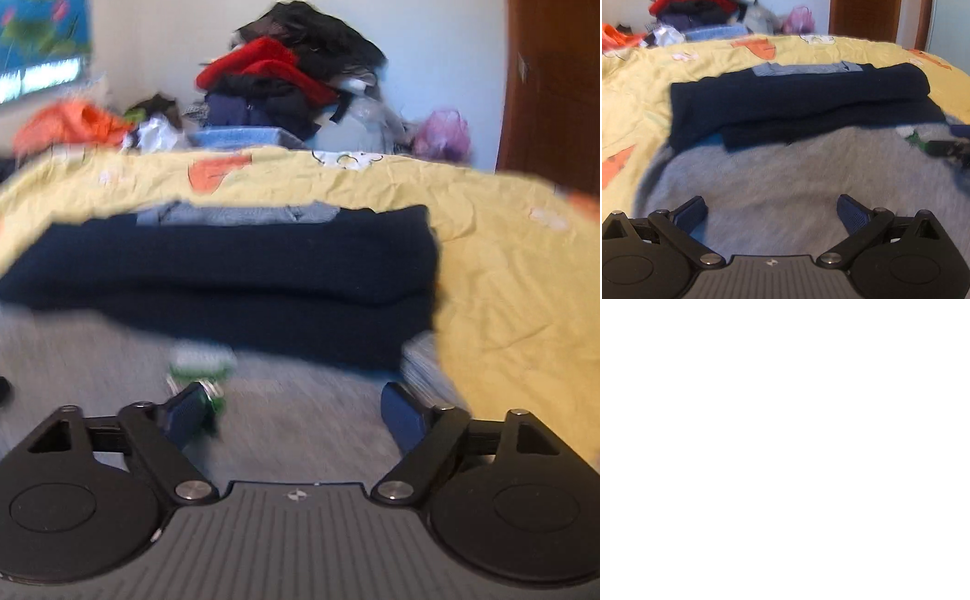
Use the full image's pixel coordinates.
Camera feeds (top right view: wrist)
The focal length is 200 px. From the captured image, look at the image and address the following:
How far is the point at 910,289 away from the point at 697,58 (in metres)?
0.437

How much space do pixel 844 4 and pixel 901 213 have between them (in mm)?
2323

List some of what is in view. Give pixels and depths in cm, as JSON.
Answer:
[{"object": "folded navy garment", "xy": [796, 98], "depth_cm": 22.7}, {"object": "pink bag", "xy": [799, 20], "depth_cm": 160.4}, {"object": "grey garment", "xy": [802, 175], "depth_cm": 16.0}, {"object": "brown door", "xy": [864, 2], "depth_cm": 170.8}, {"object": "yellow bedsheet", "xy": [624, 98], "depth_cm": 25.6}]

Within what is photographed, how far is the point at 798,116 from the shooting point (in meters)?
0.208

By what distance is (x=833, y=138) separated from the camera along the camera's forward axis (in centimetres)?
19.3

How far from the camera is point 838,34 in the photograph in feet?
6.396

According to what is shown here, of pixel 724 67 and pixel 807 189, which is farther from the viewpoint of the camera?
pixel 724 67

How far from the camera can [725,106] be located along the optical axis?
21.0cm

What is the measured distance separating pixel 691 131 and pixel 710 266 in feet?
0.515

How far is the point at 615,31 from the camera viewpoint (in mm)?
488

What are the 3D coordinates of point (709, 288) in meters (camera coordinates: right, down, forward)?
(-0.020, 0.038, 0.044)

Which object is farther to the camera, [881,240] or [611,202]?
[611,202]

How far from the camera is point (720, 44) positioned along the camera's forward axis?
433mm

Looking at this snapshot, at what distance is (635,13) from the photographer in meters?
1.452

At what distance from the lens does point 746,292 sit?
0.044 metres

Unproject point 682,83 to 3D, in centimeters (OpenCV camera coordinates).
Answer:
(-15.3, -9.9, 26.7)

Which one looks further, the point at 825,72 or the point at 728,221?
the point at 825,72

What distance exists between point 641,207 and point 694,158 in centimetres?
6.4
